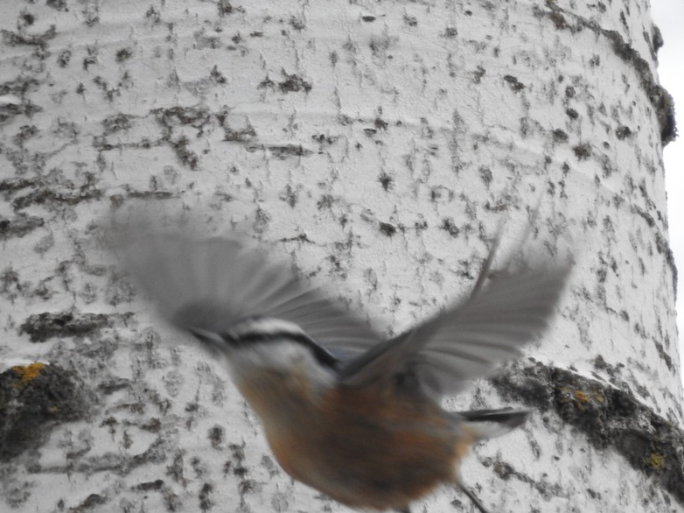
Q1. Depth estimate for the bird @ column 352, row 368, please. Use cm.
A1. 52.6 cm

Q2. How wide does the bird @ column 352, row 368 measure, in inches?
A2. 3.9 in

